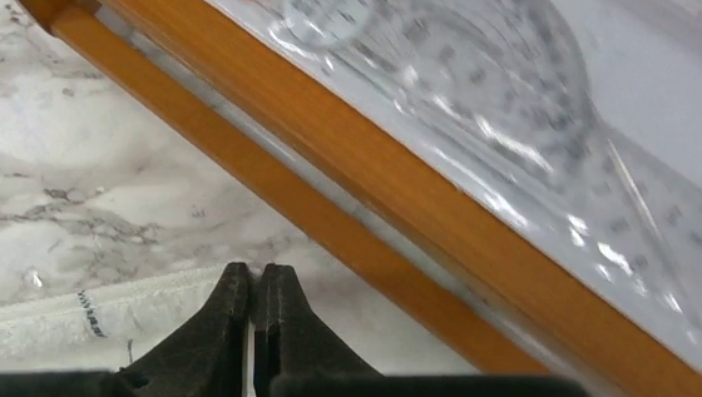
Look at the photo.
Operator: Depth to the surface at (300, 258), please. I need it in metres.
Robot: about 0.292 metres
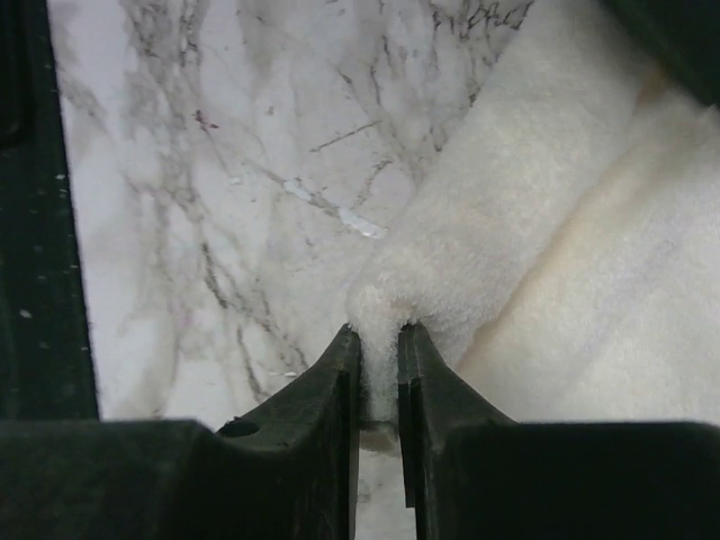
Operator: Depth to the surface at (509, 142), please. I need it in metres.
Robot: about 0.149 metres
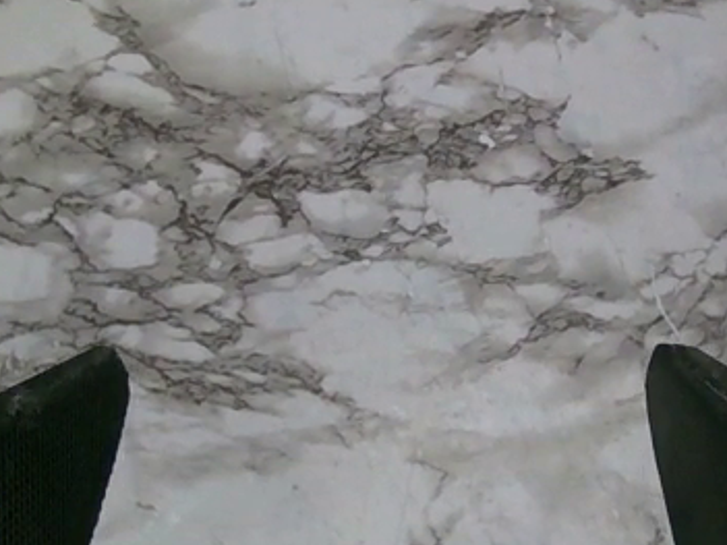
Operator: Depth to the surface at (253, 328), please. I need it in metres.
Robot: about 0.361 metres
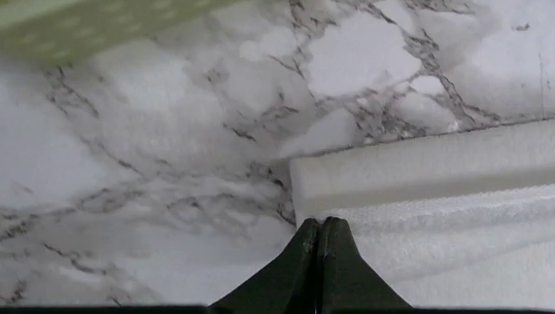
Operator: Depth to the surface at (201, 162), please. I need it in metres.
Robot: about 0.218 metres
